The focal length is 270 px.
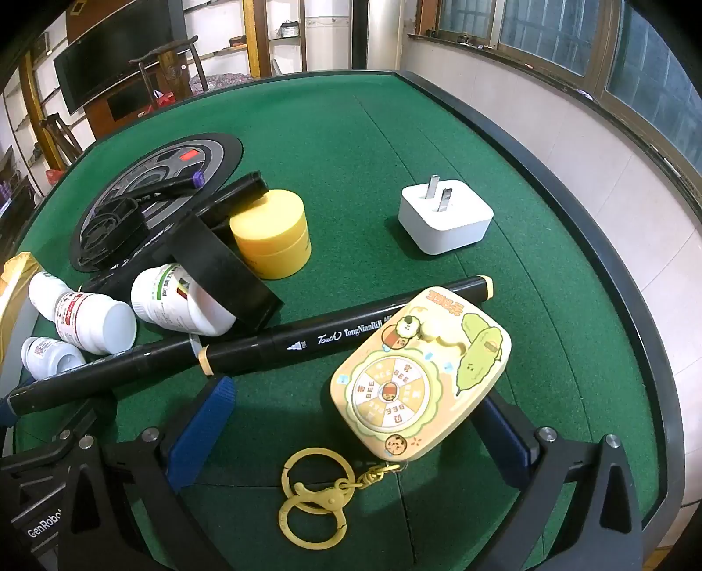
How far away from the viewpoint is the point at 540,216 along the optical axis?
200mm

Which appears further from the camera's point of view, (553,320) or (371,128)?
(371,128)

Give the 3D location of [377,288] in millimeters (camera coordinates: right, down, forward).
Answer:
(16, -5, 157)

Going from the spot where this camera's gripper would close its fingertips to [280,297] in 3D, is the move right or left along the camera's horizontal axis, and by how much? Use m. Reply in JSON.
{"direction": "left", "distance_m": 0.041}

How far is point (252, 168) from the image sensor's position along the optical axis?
23.2 cm

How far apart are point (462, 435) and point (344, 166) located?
230mm

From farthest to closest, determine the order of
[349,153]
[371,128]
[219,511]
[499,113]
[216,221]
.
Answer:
1. [499,113]
2. [371,128]
3. [349,153]
4. [216,221]
5. [219,511]

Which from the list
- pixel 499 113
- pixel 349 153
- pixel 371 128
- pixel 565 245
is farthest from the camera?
pixel 499 113

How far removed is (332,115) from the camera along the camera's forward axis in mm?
307

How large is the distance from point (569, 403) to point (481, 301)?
0.090 meters

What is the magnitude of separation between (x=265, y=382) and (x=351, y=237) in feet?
0.350

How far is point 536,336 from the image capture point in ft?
0.450

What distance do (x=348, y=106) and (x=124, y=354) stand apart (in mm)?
402

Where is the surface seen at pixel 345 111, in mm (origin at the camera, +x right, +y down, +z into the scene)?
(-6, -259, 317)

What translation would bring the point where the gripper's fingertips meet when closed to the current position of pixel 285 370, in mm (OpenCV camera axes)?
(-33, 1, 1)

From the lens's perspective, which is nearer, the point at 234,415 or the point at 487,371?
the point at 487,371

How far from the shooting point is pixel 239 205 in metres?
0.134

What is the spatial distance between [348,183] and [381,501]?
0.222 meters

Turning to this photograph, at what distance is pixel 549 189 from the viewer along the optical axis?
8.25 inches

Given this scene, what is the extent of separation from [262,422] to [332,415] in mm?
35

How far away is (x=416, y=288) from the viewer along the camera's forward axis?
156 millimetres

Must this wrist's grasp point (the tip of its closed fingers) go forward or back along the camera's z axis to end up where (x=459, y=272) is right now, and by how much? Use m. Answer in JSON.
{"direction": "forward", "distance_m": 0.034}

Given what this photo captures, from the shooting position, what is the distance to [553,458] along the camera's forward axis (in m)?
0.051

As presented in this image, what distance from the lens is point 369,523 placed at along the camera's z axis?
3.51 inches

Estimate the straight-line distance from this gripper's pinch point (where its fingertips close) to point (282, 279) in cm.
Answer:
7.0

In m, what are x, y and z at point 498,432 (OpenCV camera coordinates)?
(0.054, 0.049, 0.078)

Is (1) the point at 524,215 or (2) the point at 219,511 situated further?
(1) the point at 524,215
